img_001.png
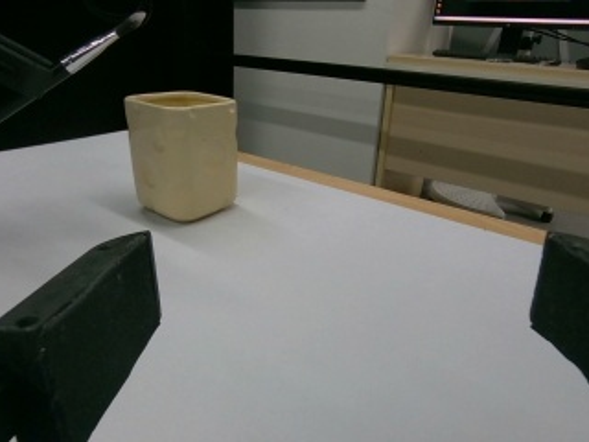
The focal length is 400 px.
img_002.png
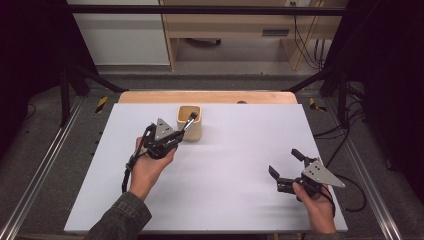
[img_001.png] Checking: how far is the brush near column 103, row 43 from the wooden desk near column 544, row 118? 1324 mm.
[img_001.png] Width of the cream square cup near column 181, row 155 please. 97 mm.
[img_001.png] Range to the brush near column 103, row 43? 292 mm.
